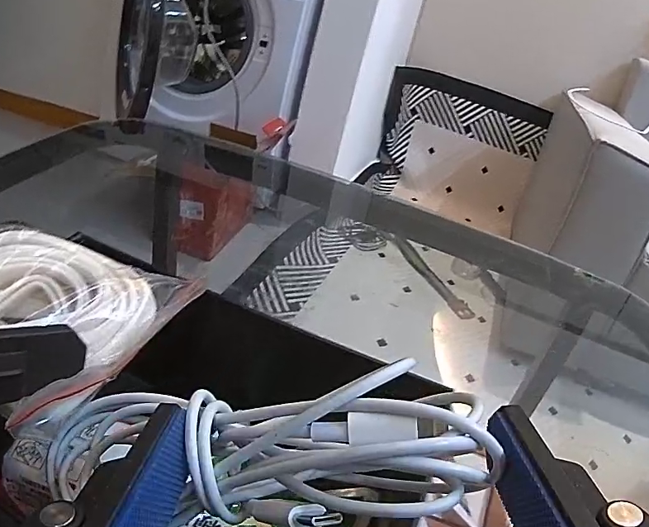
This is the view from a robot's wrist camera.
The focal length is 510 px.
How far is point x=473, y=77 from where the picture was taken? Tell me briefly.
I'd say 1.53 m.
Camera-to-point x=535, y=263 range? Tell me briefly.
The depth is 0.47 m.
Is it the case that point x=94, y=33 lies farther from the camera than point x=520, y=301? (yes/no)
yes
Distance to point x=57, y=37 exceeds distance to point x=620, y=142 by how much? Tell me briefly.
Looks like 0.64 m.
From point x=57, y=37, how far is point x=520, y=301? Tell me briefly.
It comes to 1.73 m.
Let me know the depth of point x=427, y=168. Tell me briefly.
Roughly 1.70 m from the viewpoint.
